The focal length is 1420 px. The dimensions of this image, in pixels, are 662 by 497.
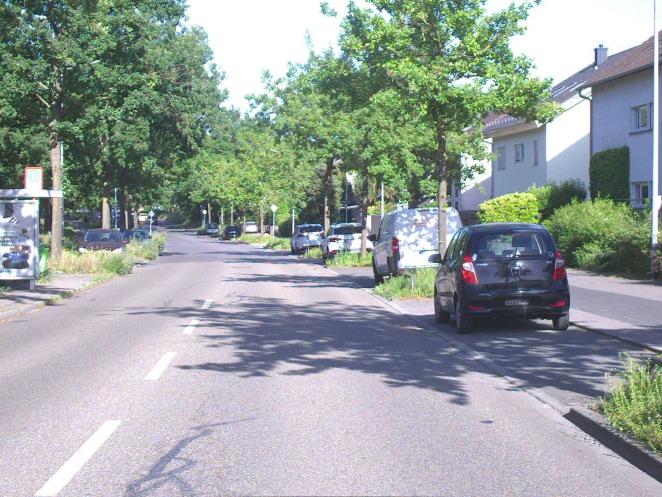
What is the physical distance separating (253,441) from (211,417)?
1.25 m

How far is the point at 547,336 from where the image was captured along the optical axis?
1925cm

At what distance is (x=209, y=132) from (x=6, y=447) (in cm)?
5581

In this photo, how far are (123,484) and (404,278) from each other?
76.1ft

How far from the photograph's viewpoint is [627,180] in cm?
5473

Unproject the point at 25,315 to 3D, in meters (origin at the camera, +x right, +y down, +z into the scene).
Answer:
(-5.53, 1.21, 25.61)

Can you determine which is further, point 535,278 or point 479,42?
point 479,42

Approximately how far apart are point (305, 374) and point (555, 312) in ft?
20.0

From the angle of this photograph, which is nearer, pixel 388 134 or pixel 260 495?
pixel 260 495

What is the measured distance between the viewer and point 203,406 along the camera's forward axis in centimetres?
1181

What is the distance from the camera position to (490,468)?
898 cm

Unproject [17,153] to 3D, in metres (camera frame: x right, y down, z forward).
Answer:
(-13.77, -4.13, 62.28)

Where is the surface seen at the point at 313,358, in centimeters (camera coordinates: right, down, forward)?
(-20, 125, 1635)

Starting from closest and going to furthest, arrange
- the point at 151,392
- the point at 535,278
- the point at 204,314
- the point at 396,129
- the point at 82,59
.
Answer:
the point at 151,392 → the point at 535,278 → the point at 204,314 → the point at 82,59 → the point at 396,129

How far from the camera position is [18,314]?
25254 millimetres

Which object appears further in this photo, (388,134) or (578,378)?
(388,134)

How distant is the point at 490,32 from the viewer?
99.8 feet

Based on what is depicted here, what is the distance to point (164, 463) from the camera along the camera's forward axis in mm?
9208

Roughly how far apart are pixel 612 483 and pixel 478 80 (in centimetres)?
2285

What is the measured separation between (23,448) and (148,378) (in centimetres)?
441

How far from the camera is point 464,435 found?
10351 millimetres

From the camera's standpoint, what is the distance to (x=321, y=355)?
16725 millimetres

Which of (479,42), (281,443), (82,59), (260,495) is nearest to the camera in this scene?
(260,495)
